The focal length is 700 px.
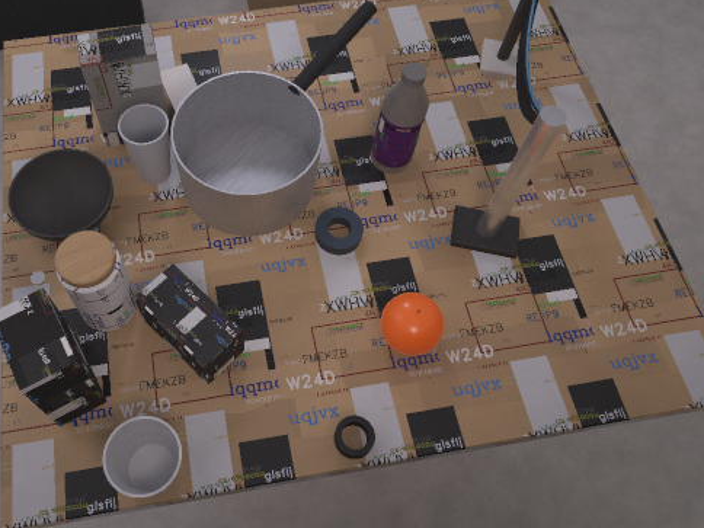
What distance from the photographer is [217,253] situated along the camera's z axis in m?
0.948

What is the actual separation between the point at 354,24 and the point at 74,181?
0.453 metres

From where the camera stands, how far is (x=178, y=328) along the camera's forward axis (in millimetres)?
819

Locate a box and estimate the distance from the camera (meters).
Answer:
(121, 74), 0.879 meters

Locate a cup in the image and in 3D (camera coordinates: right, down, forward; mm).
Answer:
[146, 130], at (-287, -187, 946)

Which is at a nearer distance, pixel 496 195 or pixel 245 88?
pixel 496 195

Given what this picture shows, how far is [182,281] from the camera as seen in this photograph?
845 millimetres

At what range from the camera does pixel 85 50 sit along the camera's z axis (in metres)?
0.855

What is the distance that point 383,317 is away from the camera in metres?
0.886

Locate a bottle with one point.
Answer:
[400, 121]

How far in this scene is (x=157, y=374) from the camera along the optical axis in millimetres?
867

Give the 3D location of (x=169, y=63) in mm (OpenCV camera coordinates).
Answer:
(-291, -321, 1083)

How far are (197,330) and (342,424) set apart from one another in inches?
8.08

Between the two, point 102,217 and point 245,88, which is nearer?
point 102,217

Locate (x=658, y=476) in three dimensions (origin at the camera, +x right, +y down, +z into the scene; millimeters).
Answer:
(658, 460, 1656)

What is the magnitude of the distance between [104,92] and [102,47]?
6.3 centimetres

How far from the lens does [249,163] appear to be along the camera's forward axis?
3.321 ft

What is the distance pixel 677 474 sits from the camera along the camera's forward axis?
1.662m

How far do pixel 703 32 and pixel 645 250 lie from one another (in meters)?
1.571
